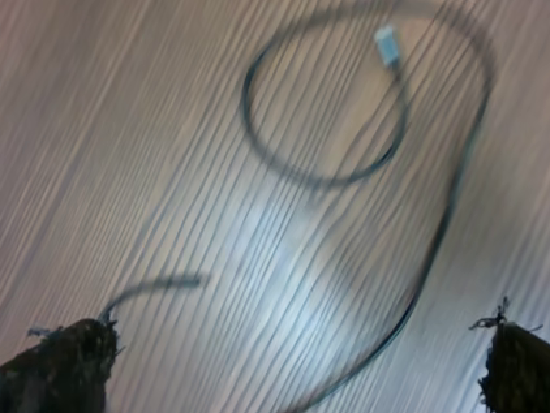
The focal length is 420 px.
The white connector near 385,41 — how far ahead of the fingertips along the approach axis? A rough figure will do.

Approx. 29 centimeters

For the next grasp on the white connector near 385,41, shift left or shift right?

Right

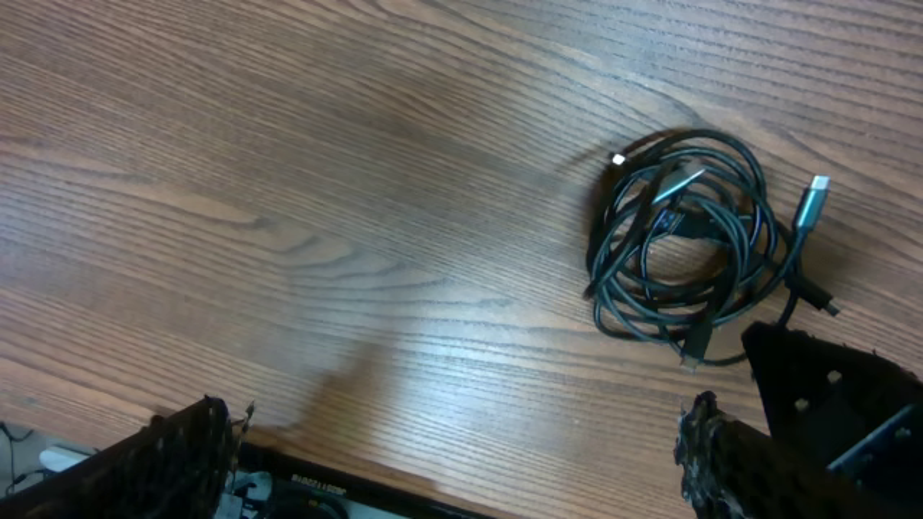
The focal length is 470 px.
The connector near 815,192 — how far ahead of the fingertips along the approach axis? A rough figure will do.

Approx. 20 centimeters

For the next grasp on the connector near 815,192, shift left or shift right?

Right

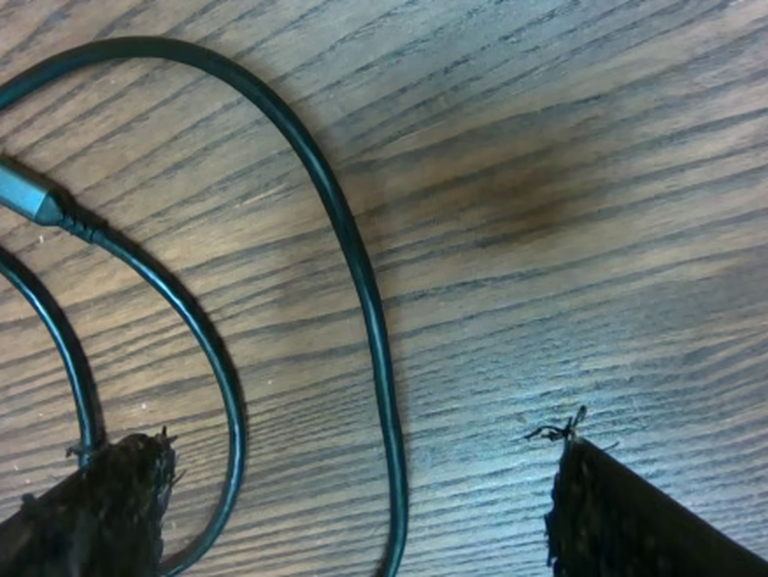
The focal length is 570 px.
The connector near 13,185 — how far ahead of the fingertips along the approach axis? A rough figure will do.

Approx. 7 centimeters

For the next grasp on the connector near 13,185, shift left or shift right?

Left

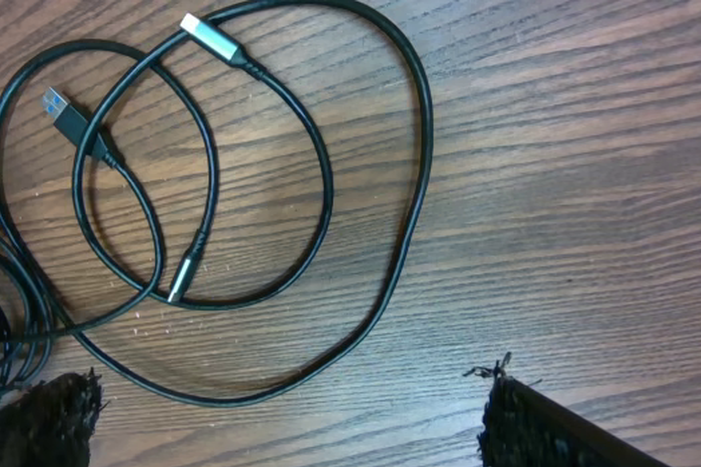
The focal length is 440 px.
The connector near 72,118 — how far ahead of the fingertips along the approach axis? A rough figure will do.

Approx. 15 centimeters

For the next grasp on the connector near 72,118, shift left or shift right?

Left

